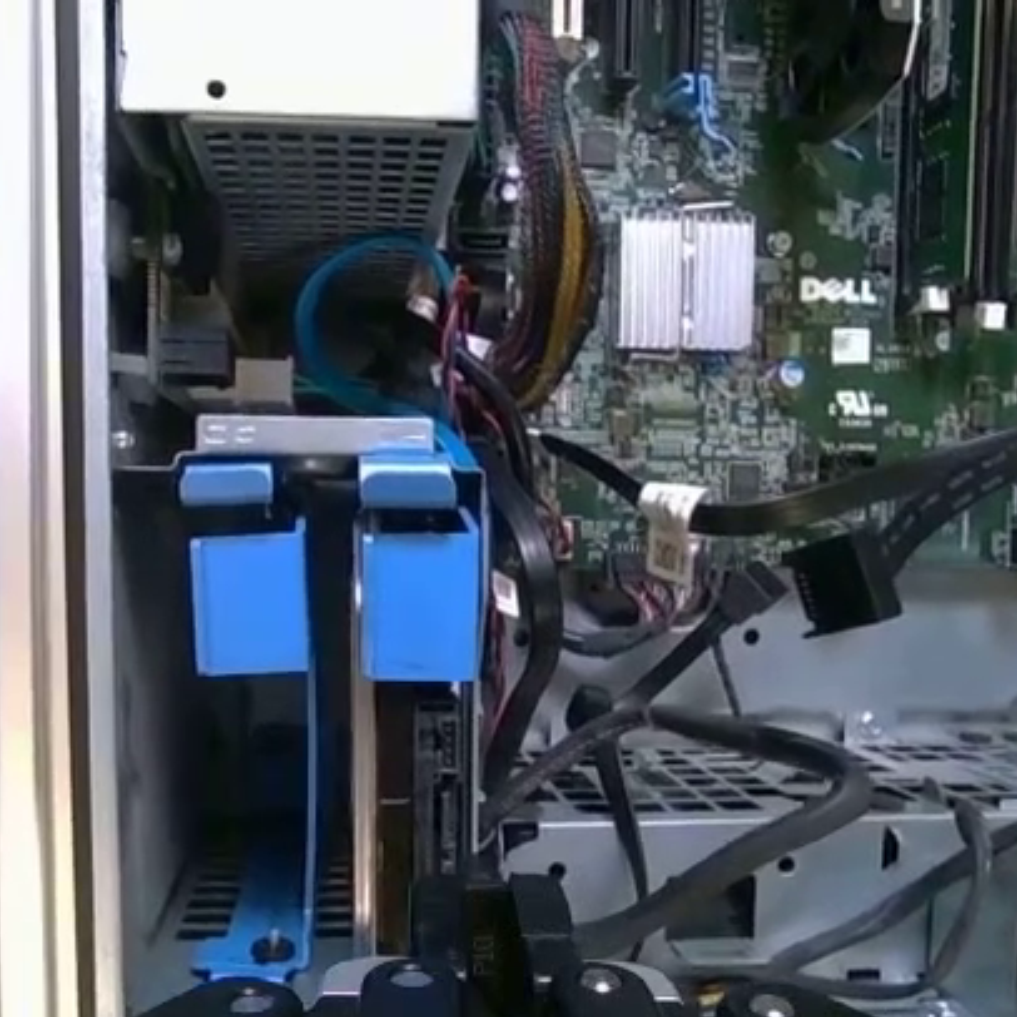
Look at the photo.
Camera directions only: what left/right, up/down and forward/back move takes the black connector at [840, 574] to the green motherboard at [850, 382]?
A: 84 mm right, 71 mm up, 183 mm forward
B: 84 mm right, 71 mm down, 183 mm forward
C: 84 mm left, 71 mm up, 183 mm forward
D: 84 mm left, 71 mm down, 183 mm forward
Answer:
A
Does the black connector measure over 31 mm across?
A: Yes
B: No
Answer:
B
